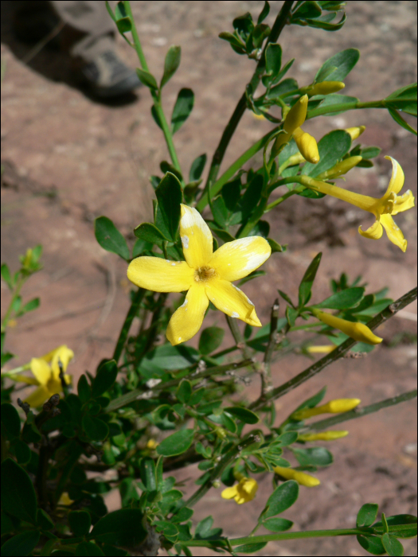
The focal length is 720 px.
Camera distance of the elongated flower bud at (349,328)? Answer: The estimated depth of the elongated flower bud at (349,328) from the camera is 17.0 cm.
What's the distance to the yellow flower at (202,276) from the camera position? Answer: From where the picture was taken, the yellow flower at (202,276) is about 16.0 cm away.
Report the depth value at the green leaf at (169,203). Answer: The green leaf at (169,203) lies at roughly 15.5 cm from the camera.
